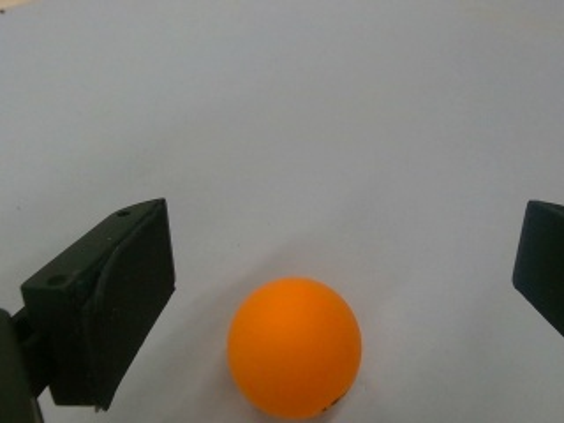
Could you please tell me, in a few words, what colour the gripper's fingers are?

Black or very dark

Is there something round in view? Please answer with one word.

Yes

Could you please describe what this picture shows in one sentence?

An orange ball rests on a plain, pale surface, with the dark fingers of a gripper visible at the left and right.

Which is further into the scene, point (x=44, y=148) or the orange ball near (x=295, y=348)?

point (x=44, y=148)

Point (x=122, y=397) closer than point (x=423, y=311)? Return a boolean.

true

